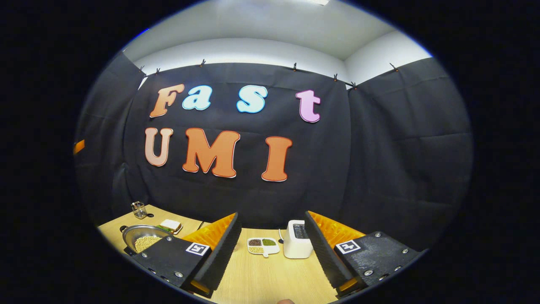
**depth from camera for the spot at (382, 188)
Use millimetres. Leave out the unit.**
570

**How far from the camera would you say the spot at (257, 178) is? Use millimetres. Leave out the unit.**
806

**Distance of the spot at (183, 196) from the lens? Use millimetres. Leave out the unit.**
712

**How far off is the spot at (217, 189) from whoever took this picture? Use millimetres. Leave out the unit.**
767

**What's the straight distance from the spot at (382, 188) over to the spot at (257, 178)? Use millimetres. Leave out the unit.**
781

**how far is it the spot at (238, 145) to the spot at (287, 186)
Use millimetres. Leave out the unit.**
415

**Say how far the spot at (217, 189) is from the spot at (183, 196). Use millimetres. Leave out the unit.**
254

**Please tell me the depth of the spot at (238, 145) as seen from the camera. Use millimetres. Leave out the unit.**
806

